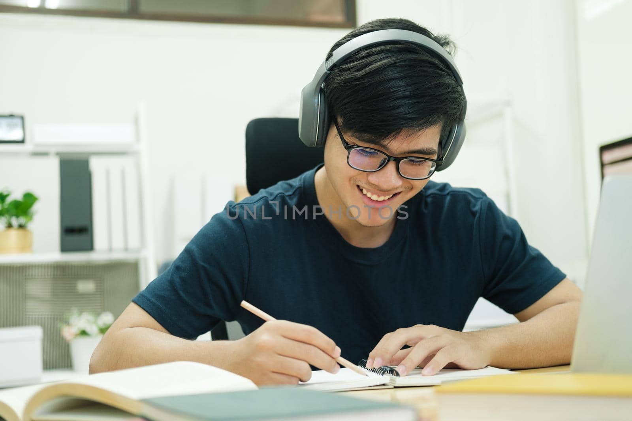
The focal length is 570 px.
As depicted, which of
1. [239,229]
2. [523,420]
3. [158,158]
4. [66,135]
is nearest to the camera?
[523,420]

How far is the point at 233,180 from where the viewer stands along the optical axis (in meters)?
2.58

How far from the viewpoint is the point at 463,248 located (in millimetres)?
1154

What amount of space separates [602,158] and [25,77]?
2.42 meters

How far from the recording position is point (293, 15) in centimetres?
286

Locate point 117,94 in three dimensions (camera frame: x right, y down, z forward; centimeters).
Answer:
(-89, -52, 256)

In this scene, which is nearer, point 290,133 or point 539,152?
point 290,133

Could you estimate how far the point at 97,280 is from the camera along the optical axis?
7.38ft

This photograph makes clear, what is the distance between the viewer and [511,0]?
2.59 m

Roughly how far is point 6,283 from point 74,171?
541mm

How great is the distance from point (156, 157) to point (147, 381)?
85.9 inches

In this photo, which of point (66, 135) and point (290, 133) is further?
point (66, 135)

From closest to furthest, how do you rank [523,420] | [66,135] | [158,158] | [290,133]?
[523,420]
[290,133]
[66,135]
[158,158]

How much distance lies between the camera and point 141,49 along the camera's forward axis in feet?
8.53

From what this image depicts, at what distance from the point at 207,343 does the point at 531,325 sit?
55cm

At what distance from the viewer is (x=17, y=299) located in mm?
2150

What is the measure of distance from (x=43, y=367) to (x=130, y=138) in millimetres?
912

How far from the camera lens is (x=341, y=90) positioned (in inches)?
38.2

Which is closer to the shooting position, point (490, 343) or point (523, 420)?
point (523, 420)

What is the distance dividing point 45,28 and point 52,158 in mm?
587

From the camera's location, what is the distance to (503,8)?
264 cm

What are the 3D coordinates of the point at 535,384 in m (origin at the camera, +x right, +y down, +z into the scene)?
(0.17, 0.13, 0.44)

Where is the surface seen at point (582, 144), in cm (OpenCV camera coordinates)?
(113, -28, 243)
